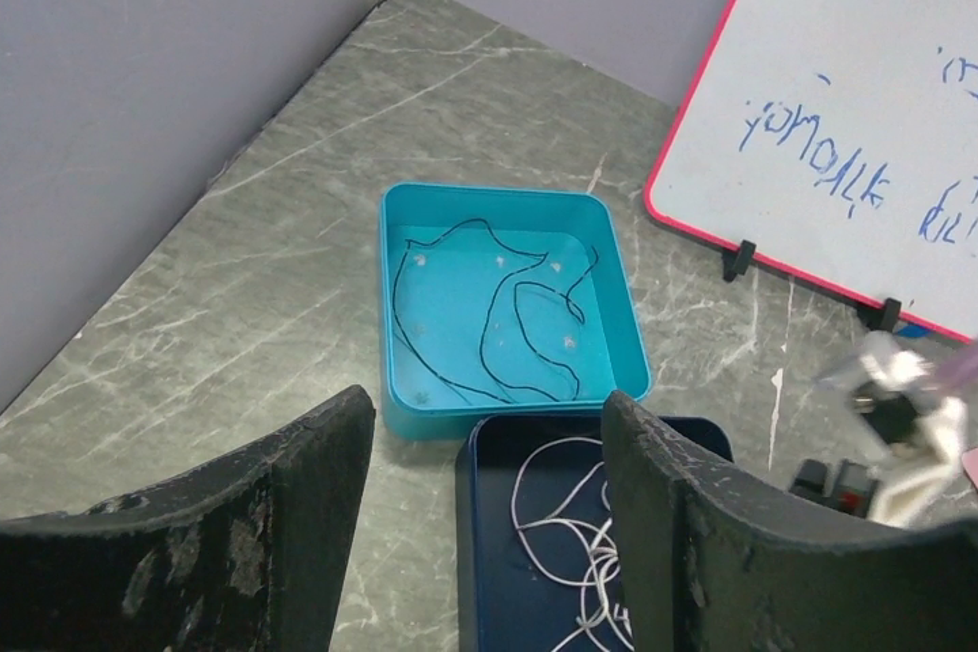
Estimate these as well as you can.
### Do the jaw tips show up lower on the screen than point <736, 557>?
No.

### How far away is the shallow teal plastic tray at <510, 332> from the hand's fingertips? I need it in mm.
321 mm.

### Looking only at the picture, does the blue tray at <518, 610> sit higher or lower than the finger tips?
Lower.

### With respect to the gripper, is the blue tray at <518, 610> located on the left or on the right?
Right.

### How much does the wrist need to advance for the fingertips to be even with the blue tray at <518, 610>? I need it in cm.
1.7 cm.

